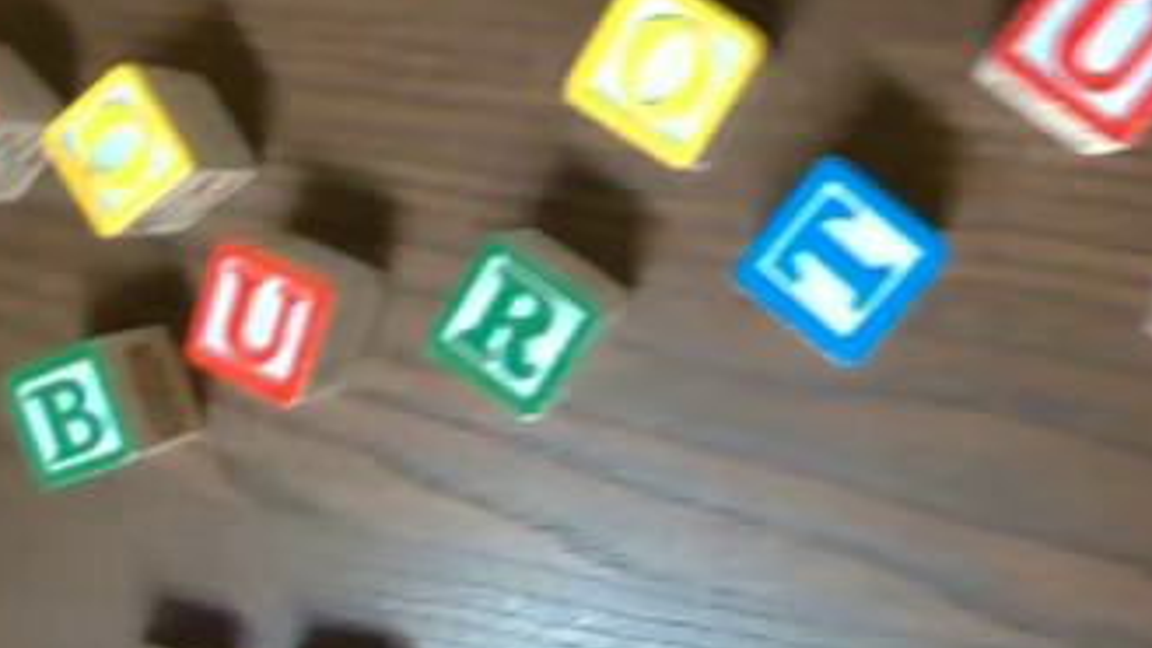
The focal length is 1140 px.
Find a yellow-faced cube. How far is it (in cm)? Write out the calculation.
Pixel: (677, 54)
Opposite edges: (622, 134), (706, 0)
Apparent size = sqrt((706 - 622)^2 + (134 - 0)^2) = 158 px
True size: about 3.0 cm
Depth = focal length * true size / apparent size = 1140 * 3.0 / 158 = 21.6 cm
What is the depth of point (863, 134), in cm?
24.3
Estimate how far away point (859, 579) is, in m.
0.257
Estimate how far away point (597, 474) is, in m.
0.270
